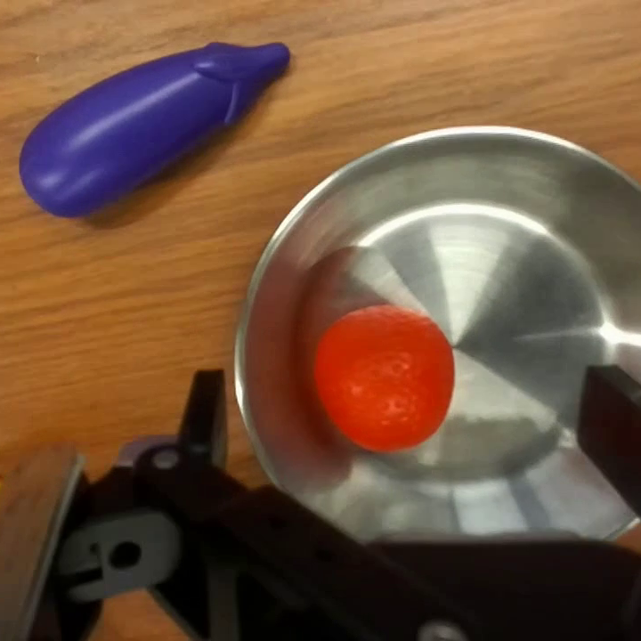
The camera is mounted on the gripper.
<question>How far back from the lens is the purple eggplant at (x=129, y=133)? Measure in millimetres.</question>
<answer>~194 millimetres.</answer>
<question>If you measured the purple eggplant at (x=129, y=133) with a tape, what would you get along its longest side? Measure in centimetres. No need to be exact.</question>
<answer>~9 centimetres.</answer>
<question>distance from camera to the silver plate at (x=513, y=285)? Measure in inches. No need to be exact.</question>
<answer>~9 inches.</answer>
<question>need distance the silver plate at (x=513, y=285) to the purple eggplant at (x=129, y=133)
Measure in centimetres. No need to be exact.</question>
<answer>~13 centimetres.</answer>
